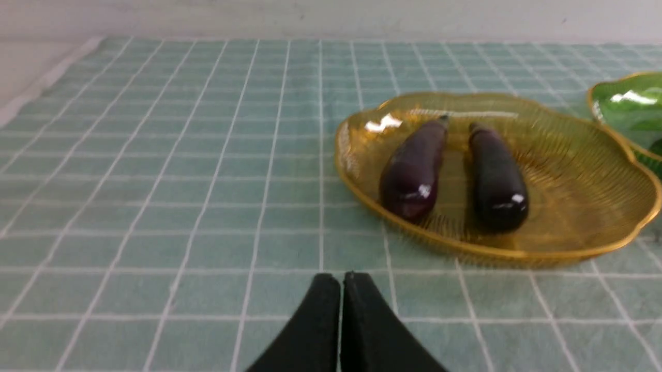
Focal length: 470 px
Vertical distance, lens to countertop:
23.4 cm
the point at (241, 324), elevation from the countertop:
0.0 cm
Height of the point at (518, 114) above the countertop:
2.8 cm
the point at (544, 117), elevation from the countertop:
3.0 cm
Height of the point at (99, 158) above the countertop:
0.0 cm
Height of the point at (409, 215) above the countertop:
2.3 cm
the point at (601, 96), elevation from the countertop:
3.2 cm
